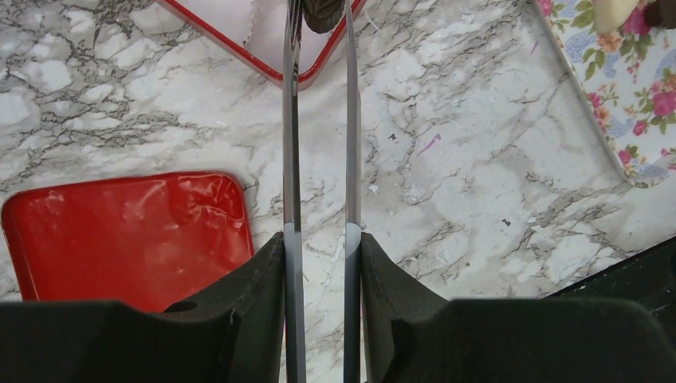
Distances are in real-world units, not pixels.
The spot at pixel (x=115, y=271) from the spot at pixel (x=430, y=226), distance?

around 27.3 centimetres

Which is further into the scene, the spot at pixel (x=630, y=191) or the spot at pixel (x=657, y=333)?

the spot at pixel (x=630, y=191)

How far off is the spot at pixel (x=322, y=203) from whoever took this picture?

around 29.9 centimetres

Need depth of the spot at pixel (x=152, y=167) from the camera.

around 27.8 centimetres

